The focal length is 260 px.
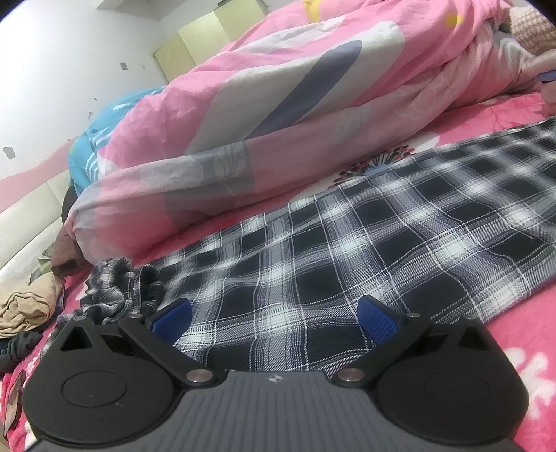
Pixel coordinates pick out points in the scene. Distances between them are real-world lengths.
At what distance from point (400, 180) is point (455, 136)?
159 mm

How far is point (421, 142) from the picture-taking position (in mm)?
303

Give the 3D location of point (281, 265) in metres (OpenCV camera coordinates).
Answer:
(0.004, 0.021, 0.211)

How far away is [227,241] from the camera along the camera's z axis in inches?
12.22

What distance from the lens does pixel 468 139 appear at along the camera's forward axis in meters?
0.236

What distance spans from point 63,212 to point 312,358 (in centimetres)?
88.8

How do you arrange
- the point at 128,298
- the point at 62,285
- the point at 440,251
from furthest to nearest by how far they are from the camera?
the point at 62,285, the point at 128,298, the point at 440,251

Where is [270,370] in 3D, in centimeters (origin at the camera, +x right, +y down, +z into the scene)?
(-0.3, 6.9, 12.6)

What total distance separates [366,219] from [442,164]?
11.2cm

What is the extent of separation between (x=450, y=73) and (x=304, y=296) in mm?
413

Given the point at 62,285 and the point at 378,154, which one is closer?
the point at 378,154

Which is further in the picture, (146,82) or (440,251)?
(146,82)

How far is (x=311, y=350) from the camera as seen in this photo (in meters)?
0.127

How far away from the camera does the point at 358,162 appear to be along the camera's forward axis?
0.343m

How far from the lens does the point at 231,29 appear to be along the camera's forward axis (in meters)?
1.568

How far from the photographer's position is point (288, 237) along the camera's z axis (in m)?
0.242

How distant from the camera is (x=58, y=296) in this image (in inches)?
18.56

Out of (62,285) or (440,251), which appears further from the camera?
(62,285)

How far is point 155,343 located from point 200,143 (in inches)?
11.95

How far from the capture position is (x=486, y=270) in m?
0.104

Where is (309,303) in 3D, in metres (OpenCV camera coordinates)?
(0.021, 0.040, 0.160)

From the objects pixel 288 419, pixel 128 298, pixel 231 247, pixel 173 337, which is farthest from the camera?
pixel 231 247

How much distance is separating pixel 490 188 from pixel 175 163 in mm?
367
